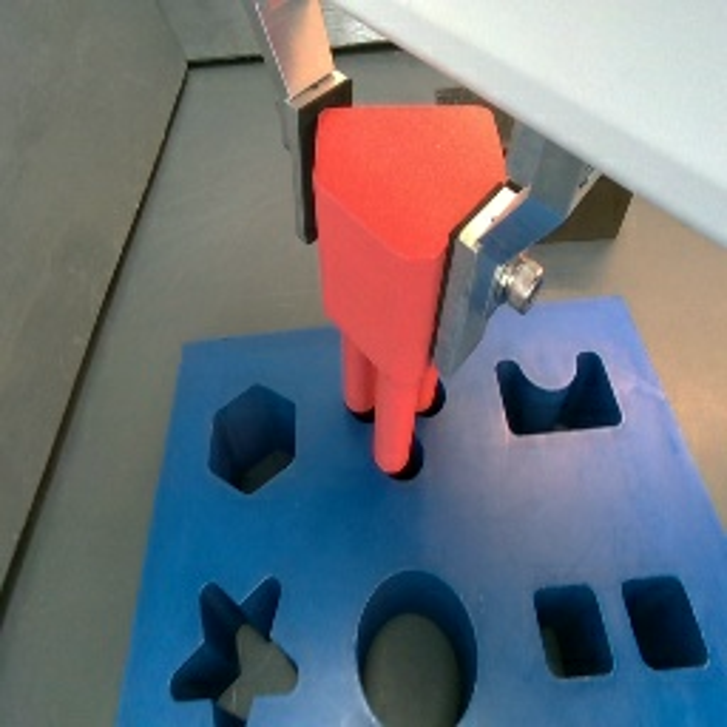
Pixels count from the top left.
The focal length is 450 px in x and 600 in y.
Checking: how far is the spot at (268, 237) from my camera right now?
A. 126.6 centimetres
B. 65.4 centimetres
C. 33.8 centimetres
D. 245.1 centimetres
C. 33.8 centimetres
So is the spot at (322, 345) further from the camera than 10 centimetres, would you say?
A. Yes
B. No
A. Yes
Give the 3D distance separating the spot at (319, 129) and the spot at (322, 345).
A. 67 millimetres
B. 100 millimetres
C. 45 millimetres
B. 100 millimetres
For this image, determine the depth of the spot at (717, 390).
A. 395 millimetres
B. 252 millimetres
B. 252 millimetres
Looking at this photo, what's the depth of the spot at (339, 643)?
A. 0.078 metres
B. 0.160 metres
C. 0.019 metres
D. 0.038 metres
B. 0.160 metres
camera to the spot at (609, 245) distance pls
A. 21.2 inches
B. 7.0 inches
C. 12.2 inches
C. 12.2 inches
